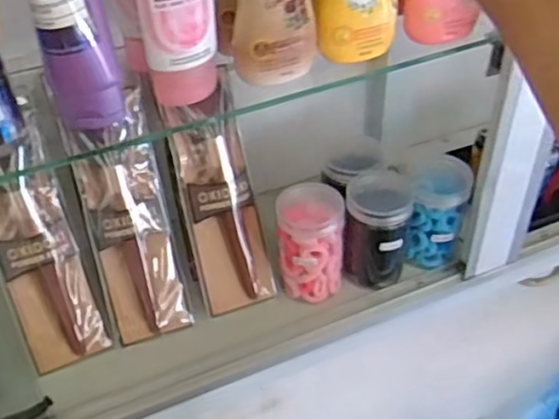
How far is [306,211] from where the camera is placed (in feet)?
1.718

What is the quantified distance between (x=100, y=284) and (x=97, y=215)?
57 millimetres

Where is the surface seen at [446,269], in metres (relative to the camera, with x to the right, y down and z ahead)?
(0.150, 0.054, 0.595)

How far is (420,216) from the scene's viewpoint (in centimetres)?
55.7

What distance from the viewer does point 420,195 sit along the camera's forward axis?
0.545 meters

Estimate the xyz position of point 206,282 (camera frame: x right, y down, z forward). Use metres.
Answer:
(-0.061, 0.061, 0.553)

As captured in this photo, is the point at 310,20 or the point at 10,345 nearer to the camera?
the point at 310,20

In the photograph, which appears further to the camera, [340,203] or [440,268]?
[440,268]

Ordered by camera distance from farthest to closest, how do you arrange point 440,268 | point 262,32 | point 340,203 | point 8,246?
point 440,268 → point 340,203 → point 8,246 → point 262,32

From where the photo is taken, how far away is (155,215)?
0.520m

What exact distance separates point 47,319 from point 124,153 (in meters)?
0.143

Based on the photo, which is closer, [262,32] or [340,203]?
[262,32]

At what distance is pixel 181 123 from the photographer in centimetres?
51.6

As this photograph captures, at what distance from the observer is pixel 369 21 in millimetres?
429

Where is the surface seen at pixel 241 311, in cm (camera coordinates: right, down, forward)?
(-3.3, 8.8, 56.8)

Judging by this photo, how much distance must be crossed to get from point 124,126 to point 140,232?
0.275ft

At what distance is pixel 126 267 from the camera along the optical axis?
524mm

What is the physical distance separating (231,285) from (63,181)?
16.2 cm

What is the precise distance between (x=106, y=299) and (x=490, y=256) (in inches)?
13.46

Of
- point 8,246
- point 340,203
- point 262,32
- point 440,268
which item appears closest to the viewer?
point 262,32

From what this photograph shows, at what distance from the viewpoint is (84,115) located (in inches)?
15.57

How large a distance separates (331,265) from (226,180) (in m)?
0.112

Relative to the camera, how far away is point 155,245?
20.72 inches
